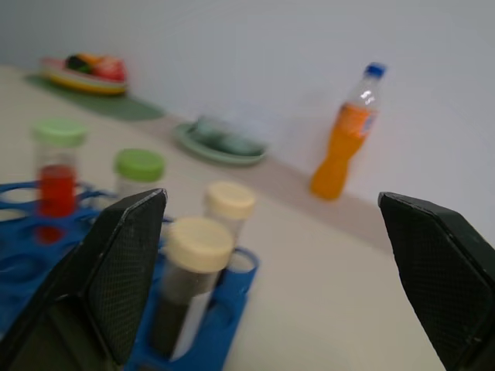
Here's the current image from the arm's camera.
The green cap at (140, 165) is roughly 32 mm across.
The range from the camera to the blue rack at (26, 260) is 202 mm.
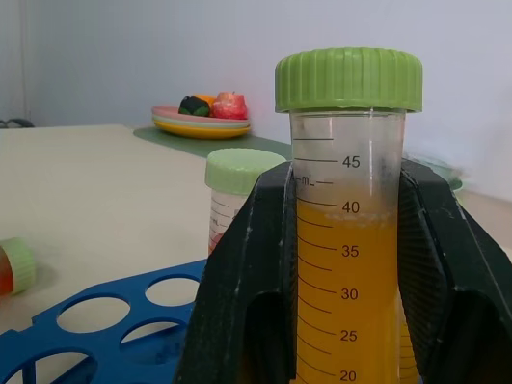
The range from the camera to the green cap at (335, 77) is 77 mm.
